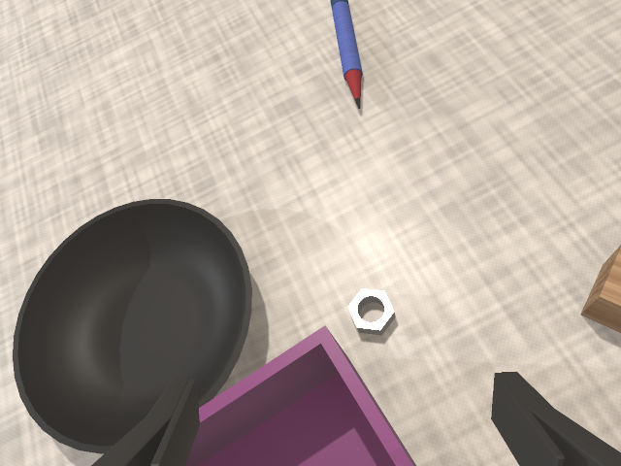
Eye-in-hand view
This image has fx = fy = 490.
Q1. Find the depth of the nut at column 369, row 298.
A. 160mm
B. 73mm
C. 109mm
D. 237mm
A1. D.

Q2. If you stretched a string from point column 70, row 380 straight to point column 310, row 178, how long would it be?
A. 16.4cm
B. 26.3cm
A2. A.

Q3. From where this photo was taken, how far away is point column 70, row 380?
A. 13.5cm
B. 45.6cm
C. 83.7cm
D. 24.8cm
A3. D.

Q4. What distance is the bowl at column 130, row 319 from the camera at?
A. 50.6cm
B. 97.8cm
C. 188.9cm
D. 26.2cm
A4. D.

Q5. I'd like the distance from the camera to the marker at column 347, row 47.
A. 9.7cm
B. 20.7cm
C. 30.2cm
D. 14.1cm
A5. C.

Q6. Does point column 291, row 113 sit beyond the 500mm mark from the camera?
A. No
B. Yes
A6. A.

